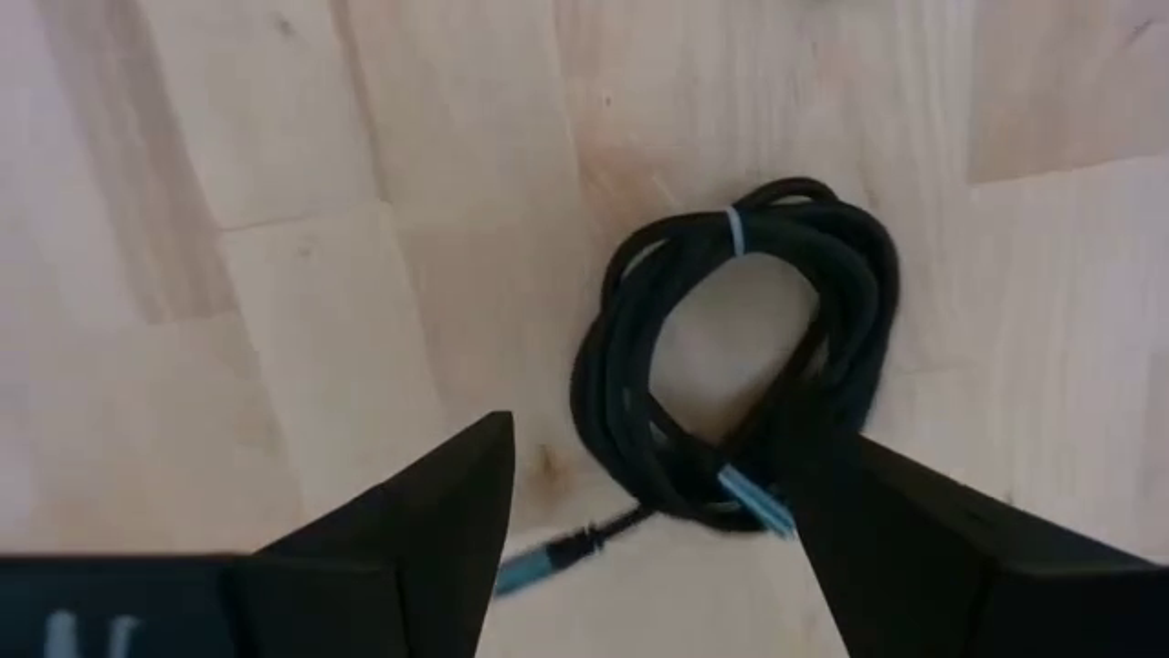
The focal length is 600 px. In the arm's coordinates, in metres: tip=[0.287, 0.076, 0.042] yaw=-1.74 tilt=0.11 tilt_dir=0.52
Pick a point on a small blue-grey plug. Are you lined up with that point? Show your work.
Small blue-grey plug: pixel (769, 510)
Where the gripper would land: (640, 371)
Error right in the picture ≈ 0.032 m
Error up in the picture ≈ -0.030 m
Picture right, in the arm's axes = (cos(yaw), sin(yaw)) = (cos(-1.74), sin(-1.74)) = (-0.168, -0.986)
Picture up, in the arm's axes = (-sin(yaw), cos(yaw)) = (0.986, -0.168)
Move = error right × picture right + error up × picture up = 0.032 × (-0.168, -0.986) + (-0.030) × (0.986, -0.168) = (-0.035, -0.027) m
New position = tip + move = (0.287, 0.076) + (-0.035, -0.027) = (0.252, 0.049) m
Distance to move = √((-0.035)² + (-0.027)²) = 0.044 m
Lined up (within 0.02 m)? 0.044 ≥ 0.02, so no
